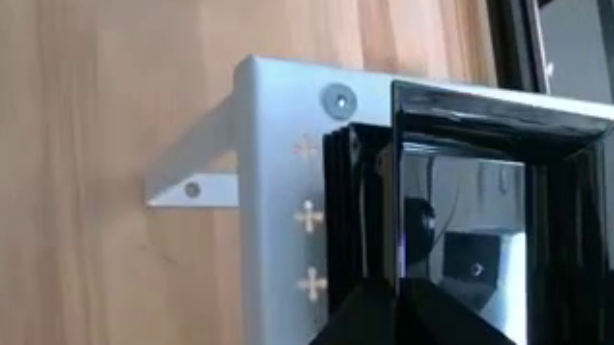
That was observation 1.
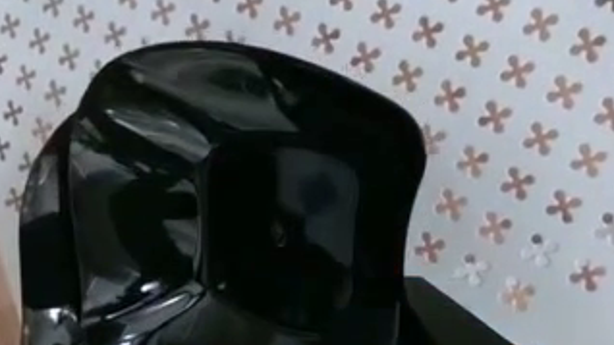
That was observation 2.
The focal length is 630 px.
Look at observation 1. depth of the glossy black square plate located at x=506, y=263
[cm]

13.7

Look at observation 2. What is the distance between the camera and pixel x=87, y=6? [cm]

17.9

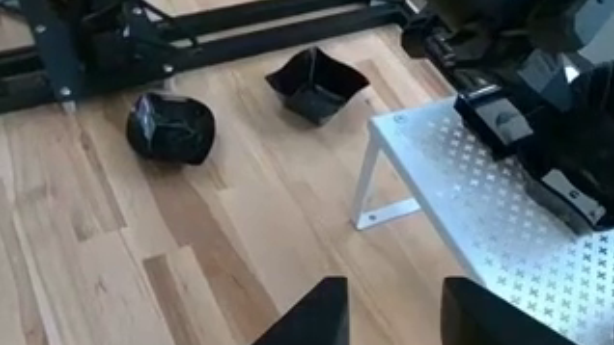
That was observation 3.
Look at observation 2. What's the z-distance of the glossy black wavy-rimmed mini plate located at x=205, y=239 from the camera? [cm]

13.2

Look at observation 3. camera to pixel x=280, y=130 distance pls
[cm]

68.3

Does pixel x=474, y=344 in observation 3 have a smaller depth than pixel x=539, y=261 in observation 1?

Yes.

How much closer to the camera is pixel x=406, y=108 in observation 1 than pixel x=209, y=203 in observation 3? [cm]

49.1

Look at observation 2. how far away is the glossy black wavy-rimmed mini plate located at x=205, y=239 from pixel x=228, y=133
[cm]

2.3

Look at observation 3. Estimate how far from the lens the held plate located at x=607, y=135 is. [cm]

44.0

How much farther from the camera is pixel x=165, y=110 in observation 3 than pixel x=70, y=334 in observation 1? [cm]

37.2

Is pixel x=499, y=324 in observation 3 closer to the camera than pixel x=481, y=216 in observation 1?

Yes.

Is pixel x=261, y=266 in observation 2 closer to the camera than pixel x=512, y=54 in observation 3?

Yes.

